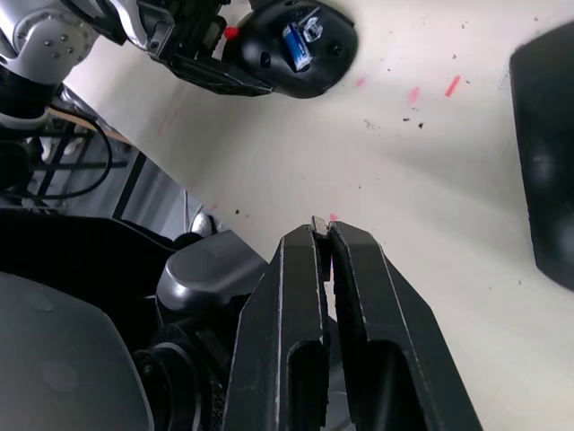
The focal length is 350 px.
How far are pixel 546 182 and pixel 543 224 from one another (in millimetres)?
15

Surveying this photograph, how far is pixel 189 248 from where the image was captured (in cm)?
45.7

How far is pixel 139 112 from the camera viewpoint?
353mm

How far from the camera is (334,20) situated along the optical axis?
20.8 cm

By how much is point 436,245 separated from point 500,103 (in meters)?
0.071

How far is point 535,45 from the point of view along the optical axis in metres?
0.145

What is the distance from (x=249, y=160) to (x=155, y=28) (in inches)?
4.27

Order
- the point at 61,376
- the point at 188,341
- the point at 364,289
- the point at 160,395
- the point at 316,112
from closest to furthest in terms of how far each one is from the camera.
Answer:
the point at 364,289 < the point at 61,376 < the point at 316,112 < the point at 160,395 < the point at 188,341

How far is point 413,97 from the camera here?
18.5 cm

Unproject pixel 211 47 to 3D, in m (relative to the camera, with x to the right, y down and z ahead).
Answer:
(-0.058, -0.126, 0.265)

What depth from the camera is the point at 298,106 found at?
9.13 inches

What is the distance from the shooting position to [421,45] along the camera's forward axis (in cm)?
18.9

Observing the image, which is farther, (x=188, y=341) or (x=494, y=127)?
(x=188, y=341)

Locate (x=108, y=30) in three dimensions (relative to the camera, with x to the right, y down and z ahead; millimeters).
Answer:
(-130, -132, 250)

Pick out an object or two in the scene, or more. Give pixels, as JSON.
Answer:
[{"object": "tiny grey receiver", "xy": [318, 224]}]

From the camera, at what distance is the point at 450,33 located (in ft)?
0.591

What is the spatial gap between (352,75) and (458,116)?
71mm

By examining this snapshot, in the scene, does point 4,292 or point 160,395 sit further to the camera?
point 160,395
